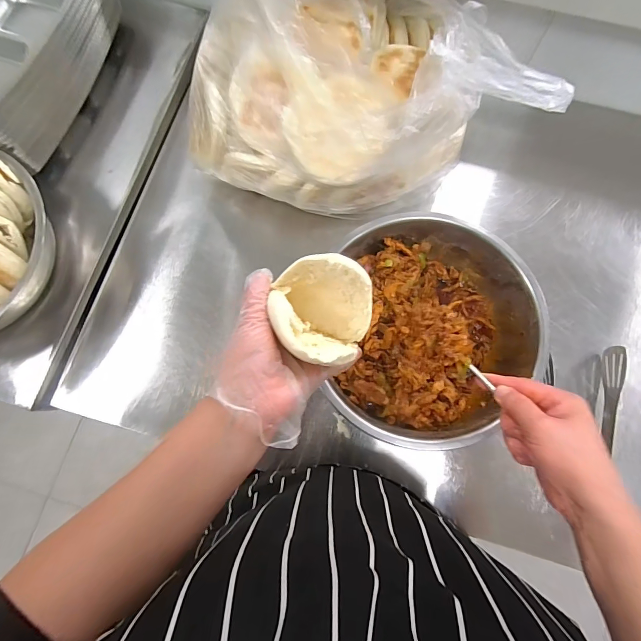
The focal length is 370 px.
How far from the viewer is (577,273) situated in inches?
21.46

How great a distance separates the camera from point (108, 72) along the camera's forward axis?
2.043 ft

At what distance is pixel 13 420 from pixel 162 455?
165.0 centimetres

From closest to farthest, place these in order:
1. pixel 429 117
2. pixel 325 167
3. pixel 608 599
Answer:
1. pixel 608 599
2. pixel 429 117
3. pixel 325 167

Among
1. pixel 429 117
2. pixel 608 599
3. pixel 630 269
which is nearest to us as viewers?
pixel 608 599

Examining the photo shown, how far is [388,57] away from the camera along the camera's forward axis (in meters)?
0.474

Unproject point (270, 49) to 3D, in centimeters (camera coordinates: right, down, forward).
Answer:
(-5.3, -29.3, 40.6)

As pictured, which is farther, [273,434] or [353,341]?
[353,341]

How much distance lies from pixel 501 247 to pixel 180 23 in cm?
72.8

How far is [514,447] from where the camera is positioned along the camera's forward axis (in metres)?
0.325

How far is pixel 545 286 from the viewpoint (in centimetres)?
53.8

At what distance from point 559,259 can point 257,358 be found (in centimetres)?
49.3

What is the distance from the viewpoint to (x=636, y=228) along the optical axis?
0.557 metres

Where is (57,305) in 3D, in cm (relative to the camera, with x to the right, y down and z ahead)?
(-39.6, -2.2, 57.5)

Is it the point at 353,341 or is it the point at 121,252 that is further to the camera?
the point at 121,252

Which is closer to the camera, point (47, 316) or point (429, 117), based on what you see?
point (429, 117)

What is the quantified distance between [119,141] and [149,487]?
2.260ft

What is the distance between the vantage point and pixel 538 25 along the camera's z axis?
1.708 ft

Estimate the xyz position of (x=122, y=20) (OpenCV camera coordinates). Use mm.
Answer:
(-326, -495, 629)

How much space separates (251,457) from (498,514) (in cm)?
62.3

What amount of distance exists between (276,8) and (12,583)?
1.706 ft

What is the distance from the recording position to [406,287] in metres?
0.478

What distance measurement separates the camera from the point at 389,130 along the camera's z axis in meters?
0.372
